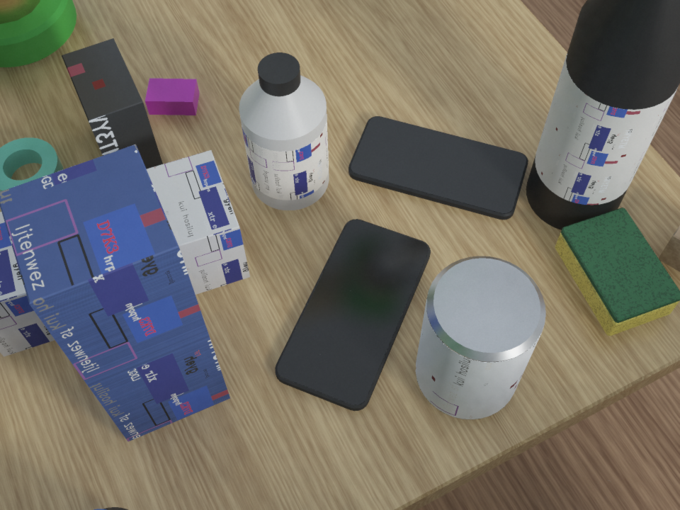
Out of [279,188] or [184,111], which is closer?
[279,188]

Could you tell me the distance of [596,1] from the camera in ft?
1.705

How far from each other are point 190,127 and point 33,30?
0.169 metres

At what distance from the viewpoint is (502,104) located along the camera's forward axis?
2.433ft

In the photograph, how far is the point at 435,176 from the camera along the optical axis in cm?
69.2

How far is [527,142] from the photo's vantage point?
720 millimetres

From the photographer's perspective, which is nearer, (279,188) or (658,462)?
(279,188)

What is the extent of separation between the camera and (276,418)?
59.4 cm

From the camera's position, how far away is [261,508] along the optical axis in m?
0.562

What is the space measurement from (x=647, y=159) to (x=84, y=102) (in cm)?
46.3

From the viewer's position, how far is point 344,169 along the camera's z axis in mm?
707

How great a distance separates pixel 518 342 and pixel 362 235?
0.196m

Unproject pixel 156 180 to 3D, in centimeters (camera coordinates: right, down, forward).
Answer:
(-13.4, -5.5, 61.2)

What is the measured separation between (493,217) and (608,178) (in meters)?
0.102

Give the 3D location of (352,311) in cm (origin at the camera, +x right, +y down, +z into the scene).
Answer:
(0.9, 4.2, 62.9)

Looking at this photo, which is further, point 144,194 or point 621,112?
point 621,112

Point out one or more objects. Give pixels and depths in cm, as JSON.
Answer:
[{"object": "phone", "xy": [439, 167], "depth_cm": 69.6}, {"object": "box", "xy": [111, 100], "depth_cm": 63.3}]

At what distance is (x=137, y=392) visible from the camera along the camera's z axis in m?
0.531
